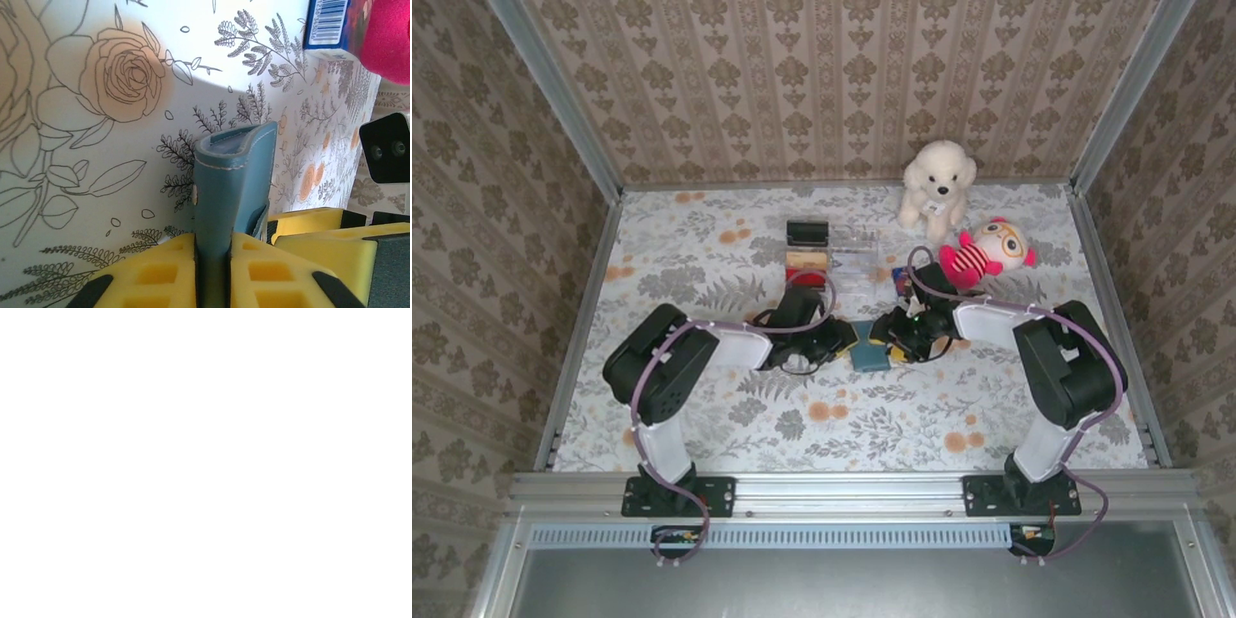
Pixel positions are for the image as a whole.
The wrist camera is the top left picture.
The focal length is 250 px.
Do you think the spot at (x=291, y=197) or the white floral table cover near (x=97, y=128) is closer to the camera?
the white floral table cover near (x=97, y=128)
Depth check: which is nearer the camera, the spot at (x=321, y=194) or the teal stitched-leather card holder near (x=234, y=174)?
the teal stitched-leather card holder near (x=234, y=174)
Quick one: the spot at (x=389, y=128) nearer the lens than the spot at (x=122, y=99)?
no
